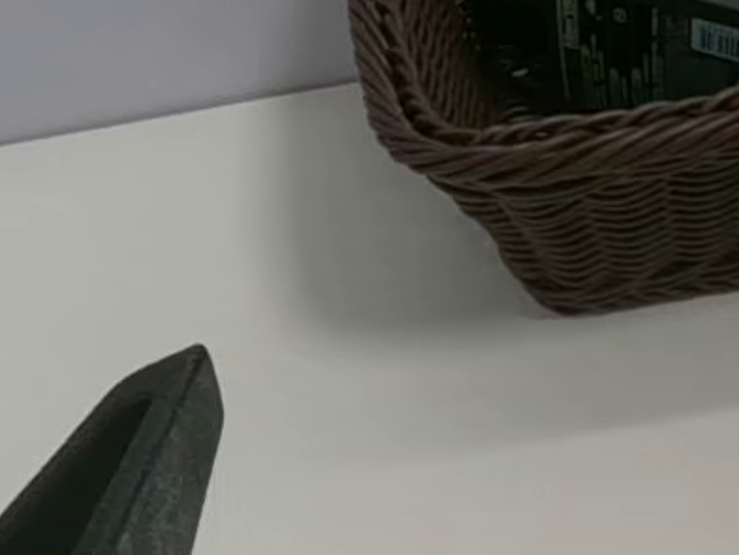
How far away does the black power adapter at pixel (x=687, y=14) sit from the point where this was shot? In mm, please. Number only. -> 388
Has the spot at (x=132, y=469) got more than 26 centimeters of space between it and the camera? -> no
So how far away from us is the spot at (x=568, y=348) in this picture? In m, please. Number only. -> 0.395
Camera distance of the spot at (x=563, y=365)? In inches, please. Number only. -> 15.4
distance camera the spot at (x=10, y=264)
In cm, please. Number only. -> 49.7
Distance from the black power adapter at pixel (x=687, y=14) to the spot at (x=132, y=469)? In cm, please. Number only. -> 32.5
